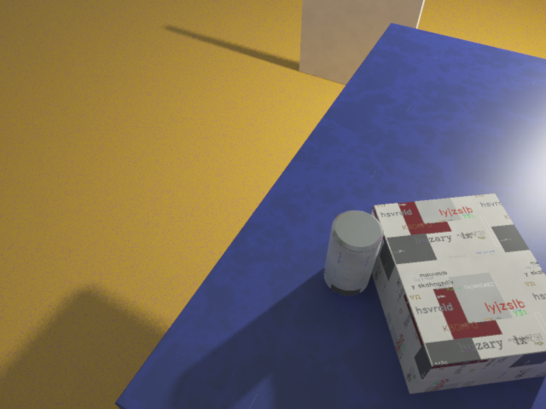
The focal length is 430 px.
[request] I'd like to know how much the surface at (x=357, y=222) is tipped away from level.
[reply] About 0°.
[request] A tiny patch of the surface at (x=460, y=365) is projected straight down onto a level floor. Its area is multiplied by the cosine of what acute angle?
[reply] About 89°.
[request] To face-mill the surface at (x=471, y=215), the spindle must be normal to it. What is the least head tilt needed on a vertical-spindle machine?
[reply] About 0°.
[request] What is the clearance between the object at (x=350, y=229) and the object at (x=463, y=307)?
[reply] About 0.007 m.
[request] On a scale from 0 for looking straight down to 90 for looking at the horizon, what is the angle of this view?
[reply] About 40°.
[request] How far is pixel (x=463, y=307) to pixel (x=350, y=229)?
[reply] About 0.159 m.
